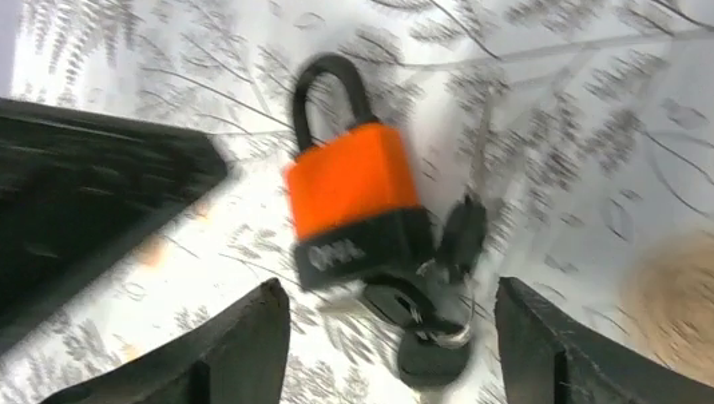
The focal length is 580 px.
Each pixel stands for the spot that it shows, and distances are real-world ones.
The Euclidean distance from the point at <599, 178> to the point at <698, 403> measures 8.3 cm.
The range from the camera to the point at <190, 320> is 26.3 cm.
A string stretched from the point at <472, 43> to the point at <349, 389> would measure 12.3 cm.
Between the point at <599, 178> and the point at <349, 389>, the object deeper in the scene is the point at <349, 389>.
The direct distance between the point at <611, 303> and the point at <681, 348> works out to 1.9 cm.
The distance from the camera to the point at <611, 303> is 14.1 cm.
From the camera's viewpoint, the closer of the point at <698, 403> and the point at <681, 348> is the point at <698, 403>.
